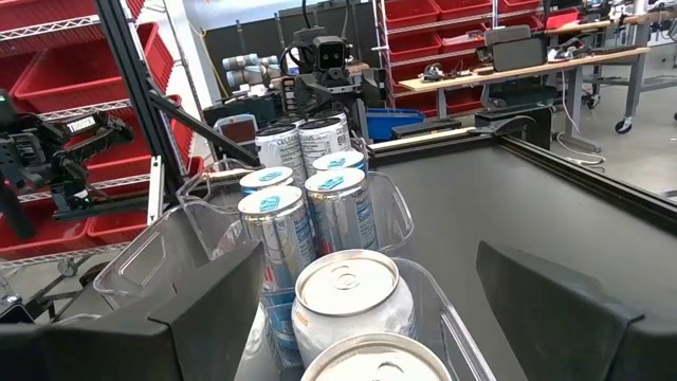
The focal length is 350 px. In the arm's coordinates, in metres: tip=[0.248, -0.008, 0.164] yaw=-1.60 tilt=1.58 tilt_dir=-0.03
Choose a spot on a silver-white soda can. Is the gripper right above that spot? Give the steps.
Silver-white soda can: at (372, 356)
Spot straight below the gripper: (392, 372)
Gap right in the image ≈ -0.006 m
Gap up in the image ≈ 0.009 m
Image right, in the arm's axes = (cos(yaw), sin(yaw)) = (cos(-1.60), sin(-1.60)) = (-0.029, -1.000)
Image up, in the arm's axes = (-sin(yaw), cos(yaw)) = (1.000, -0.029)
Move = gap right · image right + gap up · image up = -0.006 · (-0.029, -1.000) + 0.009 · (1.000, -0.029) = (0.009, 0.006) m
Target = tip + move = (0.248, -0.008) + (0.009, 0.006) = (0.257, -0.002) m
Length of the move = √(0.009² + 0.006²) = 0.011 m
Lined up (within 0.02 m)? 0.011 < 0.02, so yes
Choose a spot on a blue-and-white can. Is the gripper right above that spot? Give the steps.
Blue-and-white can: at (336, 188)
Spot straight below the gripper: (392, 372)
Gap right in the image ≈ -0.019 m
Gap up in the image ≈ 0.167 m
Image right, in the arm's axes = (cos(yaw), sin(yaw)) = (cos(-1.60), sin(-1.60)) = (-0.029, -1.000)
Image up, in the arm's axes = (-sin(yaw), cos(yaw)) = (1.000, -0.029)
Move = gap right · image right + gap up · image up = -0.019 · (-0.029, -1.000) + 0.167 · (1.000, -0.029) = (0.168, 0.014) m
Target = tip + move = (0.248, -0.008) + (0.168, 0.014) = (0.416, 0.006) m
Length of the move = √(0.168² + 0.014²) = 0.169 m
Lined up (within 0.02 m)? 0.169 ≥ 0.02, so no
